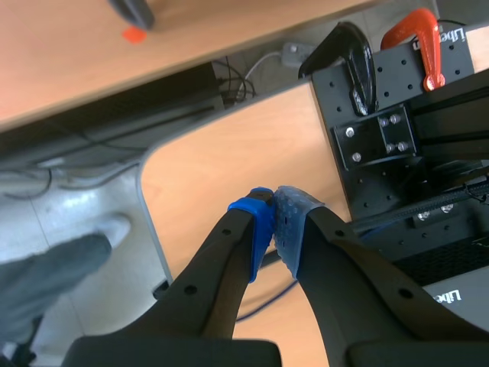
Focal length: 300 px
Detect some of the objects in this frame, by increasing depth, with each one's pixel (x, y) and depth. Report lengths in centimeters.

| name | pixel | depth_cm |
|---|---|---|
| red clamp | [421, 22] | 34.3 |
| black clamp | [346, 41] | 34.5 |
| orange sticker | [134, 34] | 36.2 |
| black perforated metal plate | [372, 189] | 36.8 |
| white power strip | [293, 53] | 110.0 |

